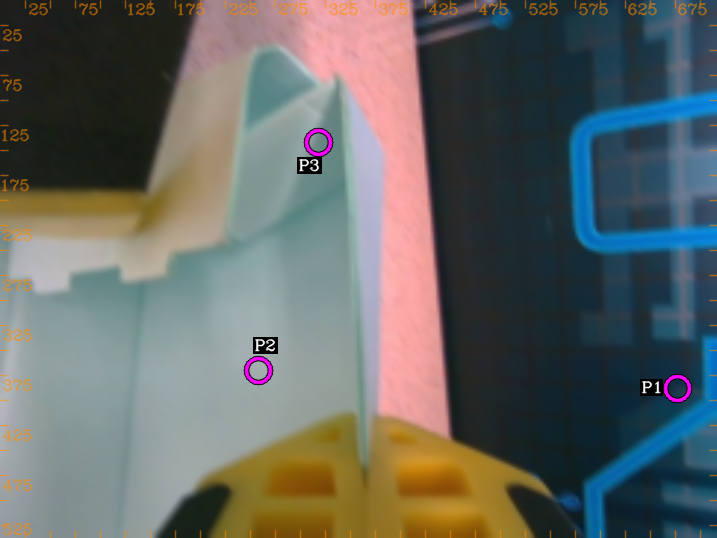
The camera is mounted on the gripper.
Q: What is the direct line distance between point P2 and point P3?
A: around 0.074 m
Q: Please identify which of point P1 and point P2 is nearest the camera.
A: point P2
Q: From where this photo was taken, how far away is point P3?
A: around 0.111 m
